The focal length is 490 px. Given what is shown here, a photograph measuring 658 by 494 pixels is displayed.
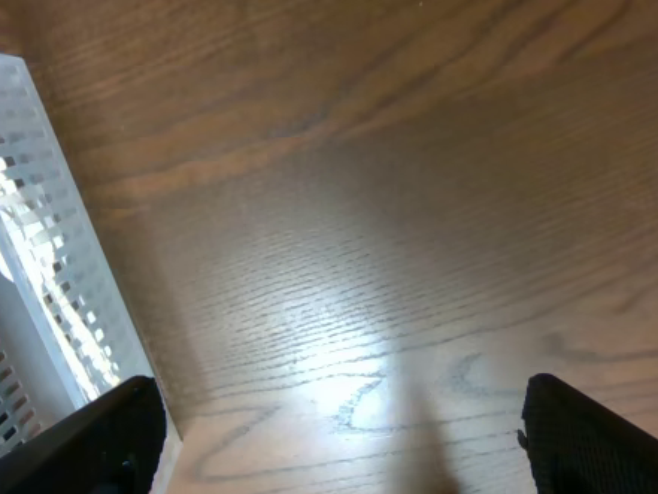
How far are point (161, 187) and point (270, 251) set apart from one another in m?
0.09

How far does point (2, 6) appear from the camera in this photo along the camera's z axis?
0.31 metres

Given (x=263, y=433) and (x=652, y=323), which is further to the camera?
(x=263, y=433)

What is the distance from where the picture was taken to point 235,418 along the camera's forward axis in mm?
396

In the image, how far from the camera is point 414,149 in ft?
1.03

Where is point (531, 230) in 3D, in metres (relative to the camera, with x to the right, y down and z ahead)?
(0.138, -0.011, 0.326)

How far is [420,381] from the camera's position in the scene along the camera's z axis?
0.37m

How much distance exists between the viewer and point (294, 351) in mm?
371

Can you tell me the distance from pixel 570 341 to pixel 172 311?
29.5 centimetres

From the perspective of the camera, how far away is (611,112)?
29.8cm

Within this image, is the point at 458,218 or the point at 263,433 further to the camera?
the point at 263,433

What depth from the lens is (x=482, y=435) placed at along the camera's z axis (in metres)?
0.38

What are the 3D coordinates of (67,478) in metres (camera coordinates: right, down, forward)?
(-0.035, 0.031, 0.065)

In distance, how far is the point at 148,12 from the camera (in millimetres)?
300

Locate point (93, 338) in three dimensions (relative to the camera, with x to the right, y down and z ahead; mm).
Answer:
(-159, 61, 329)

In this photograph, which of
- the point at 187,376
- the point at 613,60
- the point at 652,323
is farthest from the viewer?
the point at 187,376

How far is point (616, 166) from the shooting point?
0.31 m

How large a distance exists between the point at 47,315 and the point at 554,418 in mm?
287

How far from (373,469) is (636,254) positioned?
10.20 inches

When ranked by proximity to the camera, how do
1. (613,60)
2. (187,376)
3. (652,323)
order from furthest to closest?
(187,376) → (652,323) → (613,60)

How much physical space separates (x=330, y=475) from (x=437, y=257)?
0.21m

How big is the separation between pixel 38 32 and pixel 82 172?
9.3cm
